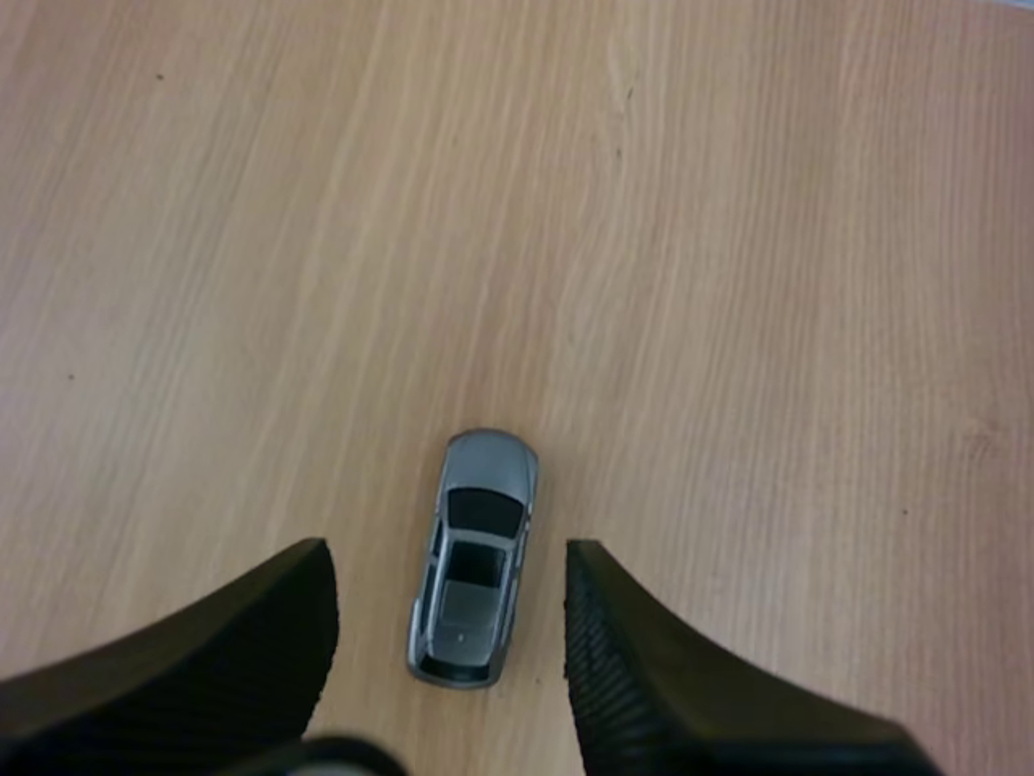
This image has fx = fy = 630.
The maximum extent of the car is roughly 7 cm.
Relative to the camera, the car sits at a depth of 15 cm.
